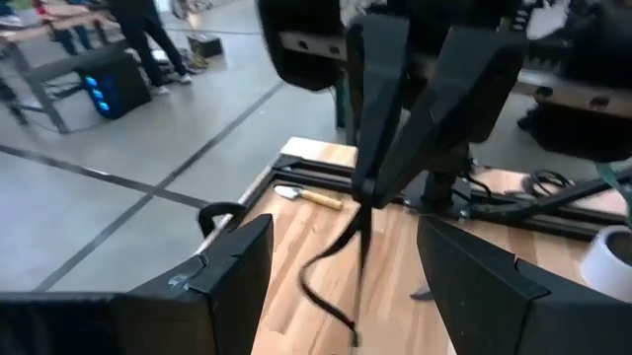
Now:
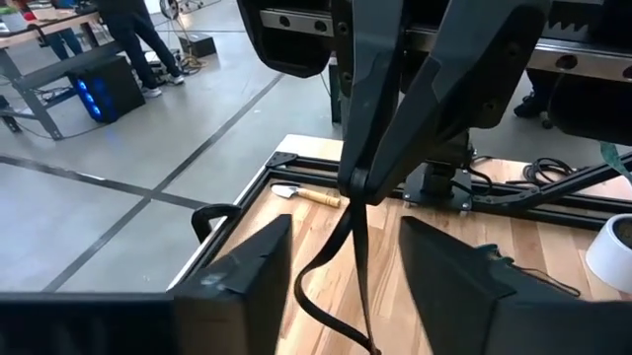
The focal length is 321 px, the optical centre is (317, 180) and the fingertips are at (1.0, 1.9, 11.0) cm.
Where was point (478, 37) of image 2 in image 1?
[469, 71]
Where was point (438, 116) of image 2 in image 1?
[436, 135]
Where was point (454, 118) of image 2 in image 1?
[450, 136]
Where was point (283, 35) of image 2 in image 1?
[301, 56]
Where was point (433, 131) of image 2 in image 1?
[431, 147]
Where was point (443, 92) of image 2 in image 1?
[440, 115]
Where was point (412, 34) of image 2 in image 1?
[414, 63]
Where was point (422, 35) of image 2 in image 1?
[423, 64]
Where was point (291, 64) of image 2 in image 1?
[304, 79]
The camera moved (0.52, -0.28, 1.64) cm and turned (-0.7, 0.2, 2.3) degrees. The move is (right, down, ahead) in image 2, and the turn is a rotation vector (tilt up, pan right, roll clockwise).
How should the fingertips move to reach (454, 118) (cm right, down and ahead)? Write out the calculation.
In image 1: (450, 136)
Lens distortion: small
Without the rotation = (450, 136) rotated by (0.7, -0.2, -2.3) degrees = (447, 127)
Parallax in y = 127 - 118 = 9 px, too small to triangulate
Depth ~ 12.4 cm
Right of the camera = (x - centre x) * depth / focal length = (454 - 317) * 12.4 / 321 = 5.3 cm
Down from the camera = (y - centre y) * depth / focal length = (118 - 180) * 12.4 / 321 = -2.4 cm
Offset = (right, down, depth) - fingertips = (5.3, -2.4, 12.4) - (1.0, 1.9, 11.0) = (4.3, -4.3, 1.4) cm
Would closing now pinch that exact spot? no
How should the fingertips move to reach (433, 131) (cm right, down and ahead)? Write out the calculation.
In image 1: (431, 147)
Lens distortion: small
Without the rotation = (431, 147) rotated by (0.7, -0.2, -2.3) degrees = (428, 139)
Parallax in y = 139 - 131 = 8 px, too small to triangulate
Depth ~ 10.8 cm
Right of the camera = (x - centre x) * depth / focal length = (433 - 317) * 10.8 / 321 = 3.9 cm
Down from the camera = (y - centre y) * depth / focal length = (131 - 180) * 10.8 / 321 = -1.6 cm
Offset = (right, down, depth) - fingertips = (3.9, -1.6, 10.8) - (1.0, 1.9, 11.0) = (2.9, -3.5, -0.2) cm
Would closing now pinch that exact spot? no
